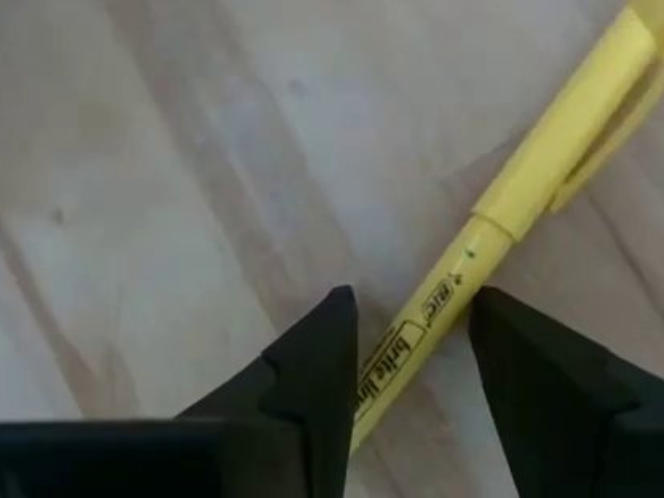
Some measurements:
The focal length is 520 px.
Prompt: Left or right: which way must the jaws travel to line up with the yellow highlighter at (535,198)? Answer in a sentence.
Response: Relative to my fingers, the yellow highlighter at (535,198) is on my right.

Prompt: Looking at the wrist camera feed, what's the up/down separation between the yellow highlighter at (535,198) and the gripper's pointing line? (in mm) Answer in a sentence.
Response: Seen from the wrist camera, the yellow highlighter at (535,198) sits off the gripper axis vertically, at 27 mm up.

